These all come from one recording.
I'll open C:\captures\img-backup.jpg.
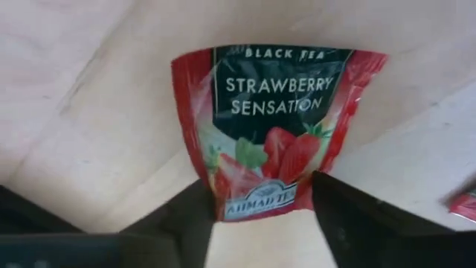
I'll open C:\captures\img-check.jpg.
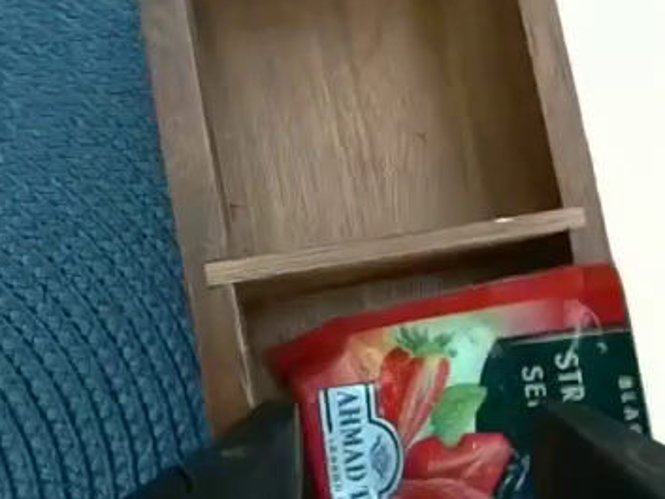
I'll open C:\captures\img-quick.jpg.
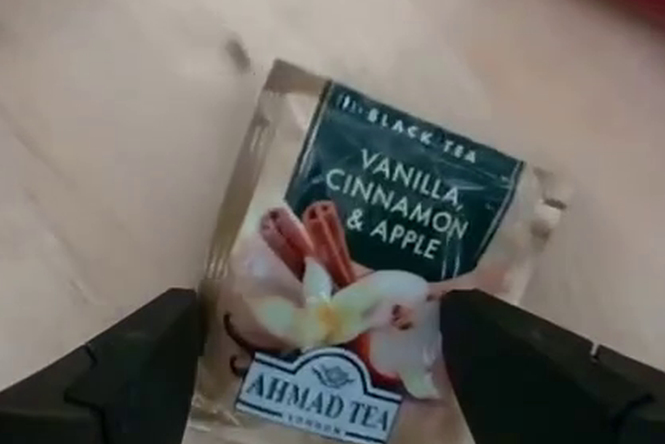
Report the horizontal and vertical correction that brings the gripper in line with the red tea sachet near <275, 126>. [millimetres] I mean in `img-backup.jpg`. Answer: 0 millimeters to the right, 35 millimeters up
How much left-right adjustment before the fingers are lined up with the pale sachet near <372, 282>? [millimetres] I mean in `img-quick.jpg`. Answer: 9 millimeters to the right
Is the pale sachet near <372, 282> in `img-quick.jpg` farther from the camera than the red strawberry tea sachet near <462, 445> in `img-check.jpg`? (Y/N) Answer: N
